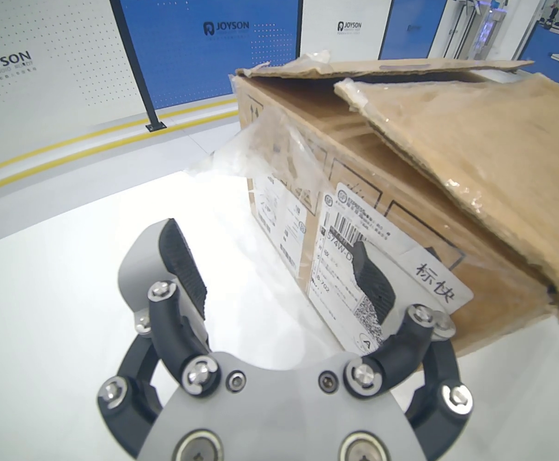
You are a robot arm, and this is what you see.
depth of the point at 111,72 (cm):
144.7
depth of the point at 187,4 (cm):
141.9
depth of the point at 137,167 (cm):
145.3
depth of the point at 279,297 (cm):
22.8
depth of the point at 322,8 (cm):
193.0
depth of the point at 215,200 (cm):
32.2
